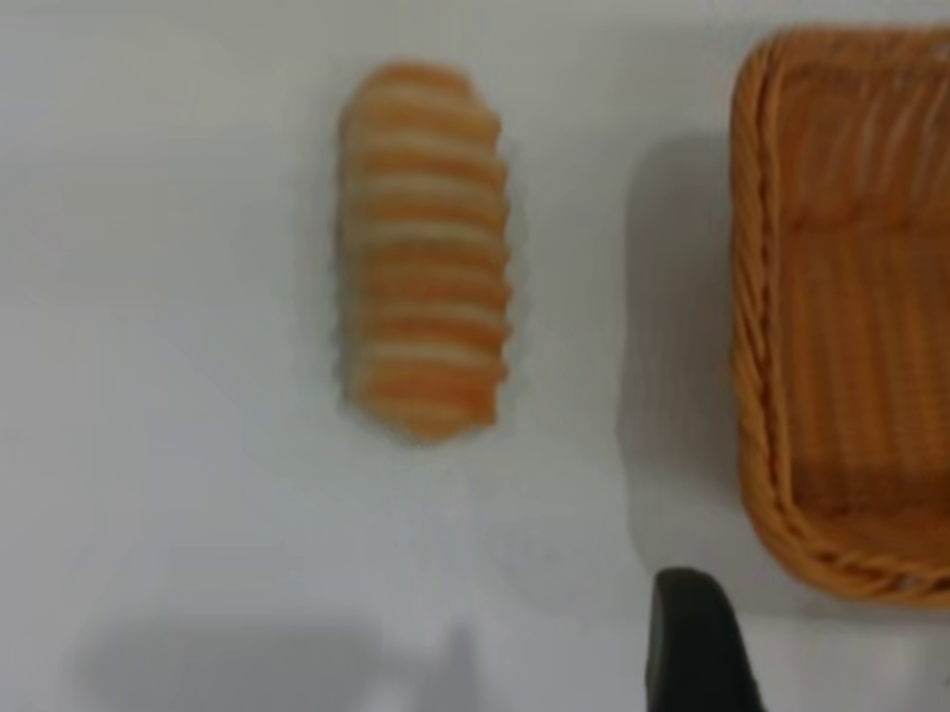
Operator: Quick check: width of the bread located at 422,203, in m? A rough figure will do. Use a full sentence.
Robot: The bread located at 422,203 is roughly 0.06 meters across.
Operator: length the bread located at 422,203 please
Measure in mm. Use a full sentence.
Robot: End to end, the bread located at 422,203 spans about 143 millimeters.
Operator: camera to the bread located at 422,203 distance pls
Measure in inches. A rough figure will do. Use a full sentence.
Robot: The range from the camera to the bread located at 422,203 is 14 inches.
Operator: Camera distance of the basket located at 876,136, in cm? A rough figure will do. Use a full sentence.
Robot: The basket located at 876,136 appears at a camera distance of 40 centimeters.
